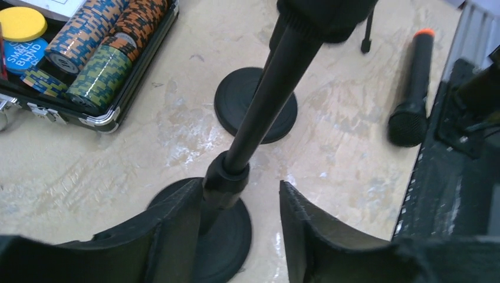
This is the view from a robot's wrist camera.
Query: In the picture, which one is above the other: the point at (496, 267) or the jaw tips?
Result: the jaw tips
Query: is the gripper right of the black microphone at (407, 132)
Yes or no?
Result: no
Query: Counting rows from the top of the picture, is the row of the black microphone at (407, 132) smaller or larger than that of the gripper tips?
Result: smaller
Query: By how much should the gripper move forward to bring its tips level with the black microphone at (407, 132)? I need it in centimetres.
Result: 15.2
